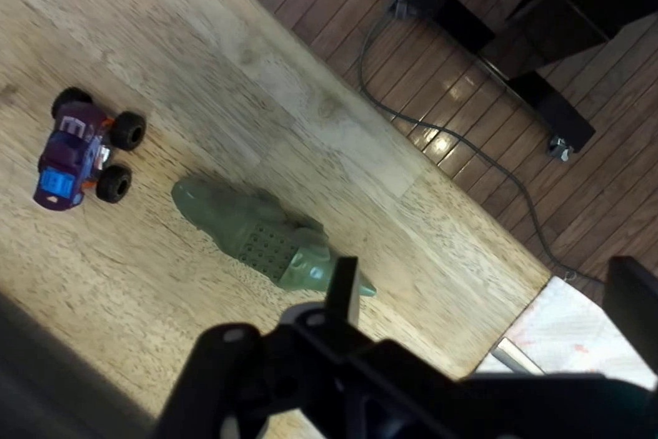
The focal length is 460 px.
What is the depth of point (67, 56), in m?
0.335
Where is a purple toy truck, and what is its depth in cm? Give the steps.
Location: (87, 134)
Edge pixels: (74, 205), (101, 109)
Size in the image = sqrt((101 - 74)^2 + (205 - 109)^2) = 100 px
True size: about 6.8 cm
Depth = focal length * true size / size in the image = 460 * 6.8 / 100 = 31.3 cm
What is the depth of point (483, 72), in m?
1.218
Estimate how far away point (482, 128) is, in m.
1.255
